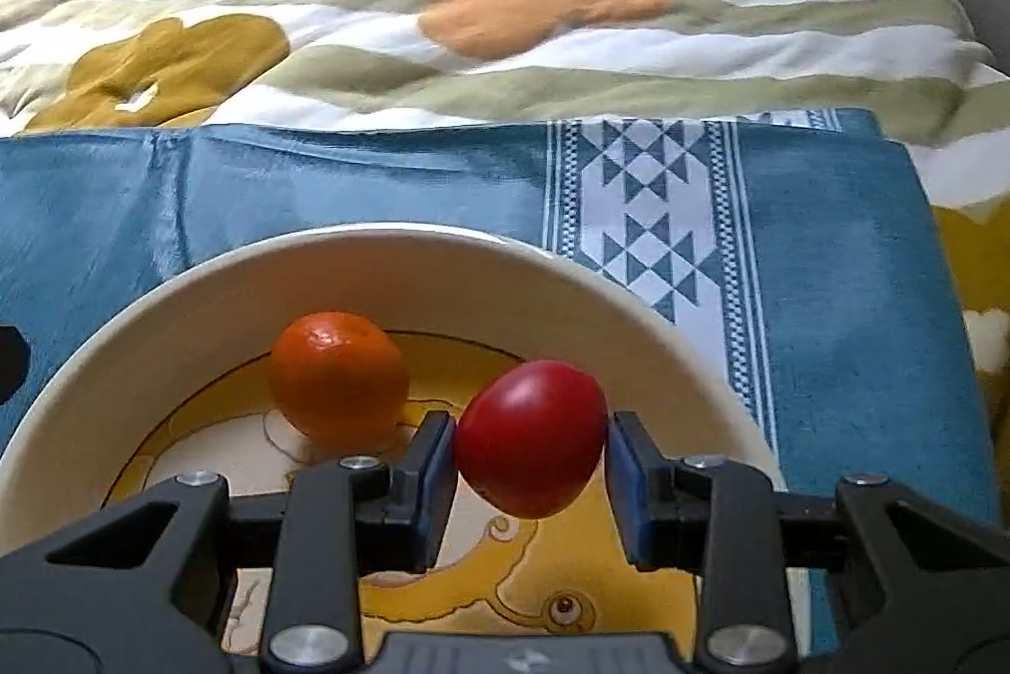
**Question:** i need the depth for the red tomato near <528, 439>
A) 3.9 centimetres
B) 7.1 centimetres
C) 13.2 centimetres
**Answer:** C

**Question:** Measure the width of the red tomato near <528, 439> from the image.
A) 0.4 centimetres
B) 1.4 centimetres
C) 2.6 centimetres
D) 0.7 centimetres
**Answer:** C

